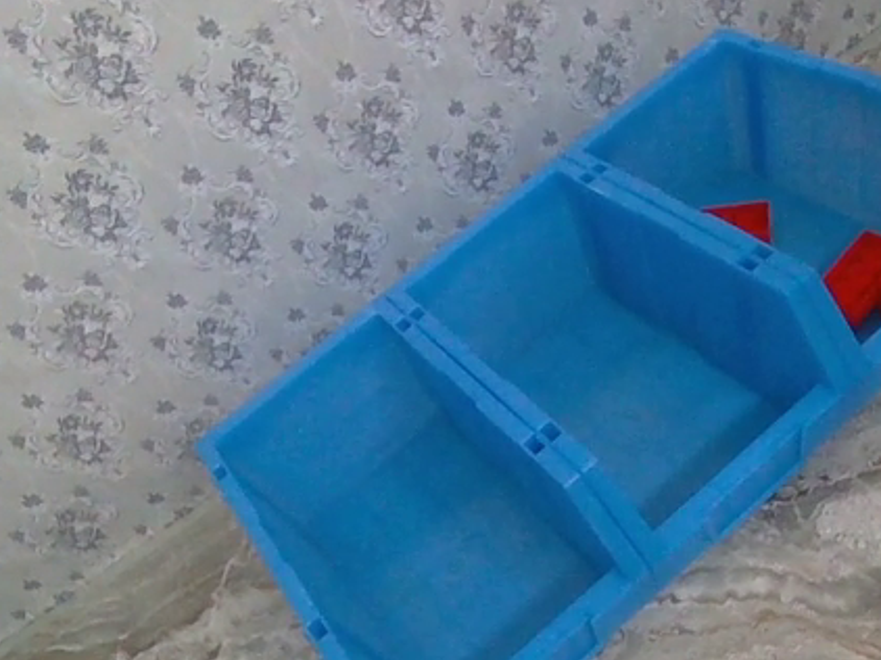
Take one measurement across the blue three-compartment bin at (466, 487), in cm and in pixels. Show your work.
Actual size ≈ 25.0 cm
Edge pixels: (496, 207), (747, 514)
Size in pixels = √((747 - 496)² + (514 - 207)²) = 397 px
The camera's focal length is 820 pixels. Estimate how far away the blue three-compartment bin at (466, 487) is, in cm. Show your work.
Depth = focal length · actual size / size in pixels = 820 · 25.0 / 397 = 51.6 cm
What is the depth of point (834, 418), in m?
0.452
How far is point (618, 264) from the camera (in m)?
0.563
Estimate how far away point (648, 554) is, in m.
0.421
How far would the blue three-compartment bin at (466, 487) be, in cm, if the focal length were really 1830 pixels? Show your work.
Depth = focal length · actual size / size in pixels = 1830 · 25.0 / 397 = 115.2 cm
